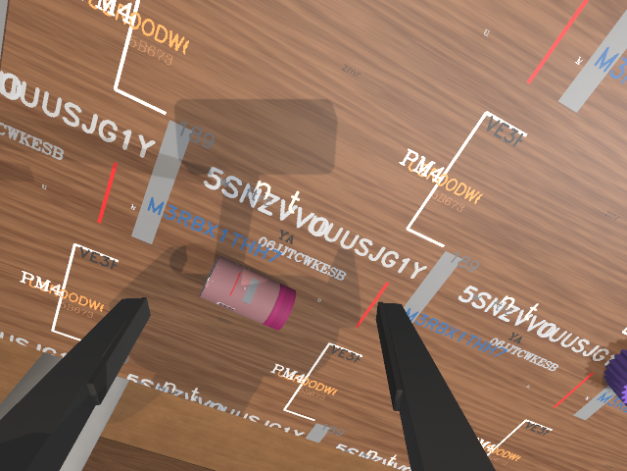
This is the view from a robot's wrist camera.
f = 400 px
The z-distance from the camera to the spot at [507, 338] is 26.6 cm.
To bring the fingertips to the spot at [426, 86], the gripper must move 7.3 cm to the right, 6.4 cm up and 9.0 cm forward.
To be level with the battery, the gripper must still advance 6.3 cm.
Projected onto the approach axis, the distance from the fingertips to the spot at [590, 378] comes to 8.7 cm.
